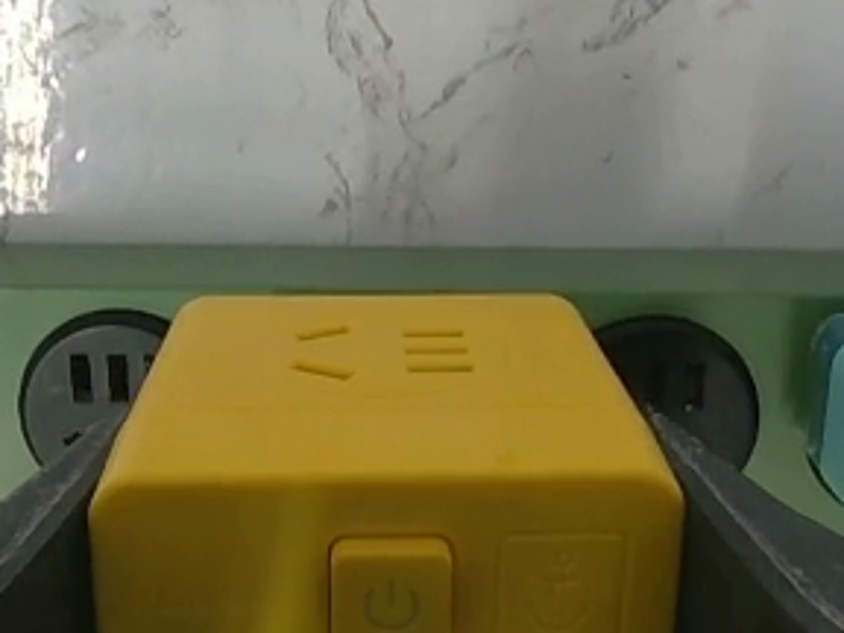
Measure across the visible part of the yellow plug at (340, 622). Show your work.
Physical size ≈ 5.5 cm
Opposite edges: (99, 627), (671, 617)
Size in pixels = √((671 − 99)² + (627 − 617)²) = 572 px
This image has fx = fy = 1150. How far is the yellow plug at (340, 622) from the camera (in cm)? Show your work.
Depth = focal length × physical size / size in pixels = 1150 × 5.5 / 572 = 11.1 cm
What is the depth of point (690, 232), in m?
0.21
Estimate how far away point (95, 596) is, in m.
0.11
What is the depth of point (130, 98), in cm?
21.1
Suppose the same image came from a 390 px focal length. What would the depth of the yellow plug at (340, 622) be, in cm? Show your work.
Depth = focal length × physical size / size in pixels = 390 × 5.5 / 572 = 3.8 cm
